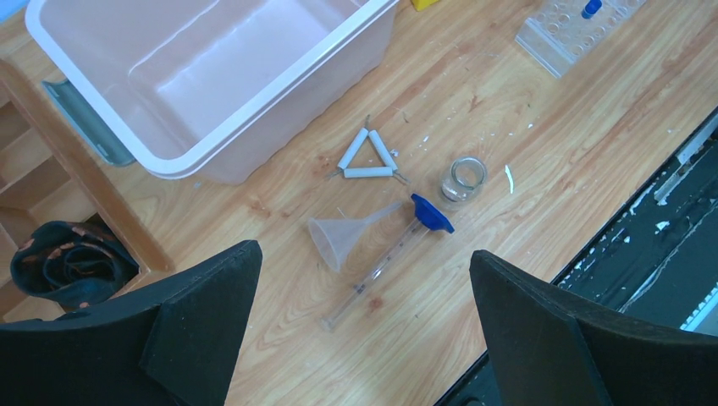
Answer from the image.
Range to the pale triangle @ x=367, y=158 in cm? 42.8 centimeters
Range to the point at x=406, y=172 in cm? 42.4 centimeters
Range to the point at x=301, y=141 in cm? 43.3 centimeters
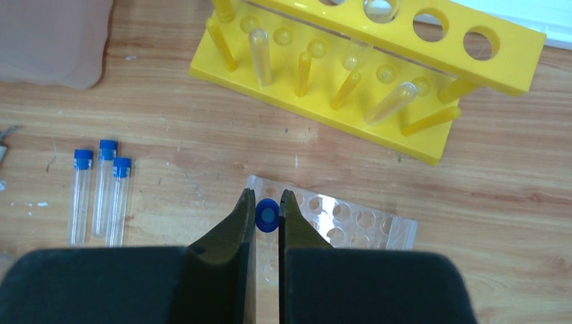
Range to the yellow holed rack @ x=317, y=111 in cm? 24.7 centimeters
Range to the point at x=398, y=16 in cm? 17.5 centimeters
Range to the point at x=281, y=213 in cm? 11.0 centimeters
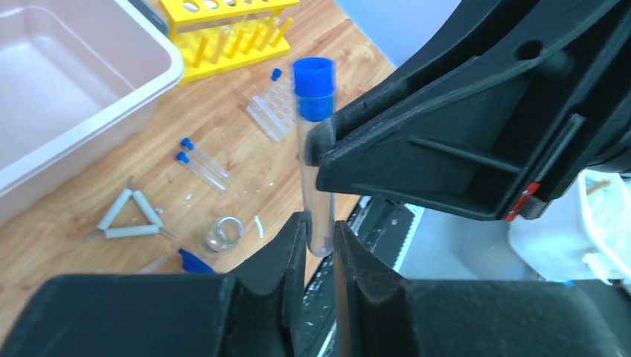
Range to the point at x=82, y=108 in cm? 40.0 centimeters
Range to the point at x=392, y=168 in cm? 11.6 centimeters
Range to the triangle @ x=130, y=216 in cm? 39.1 centimeters
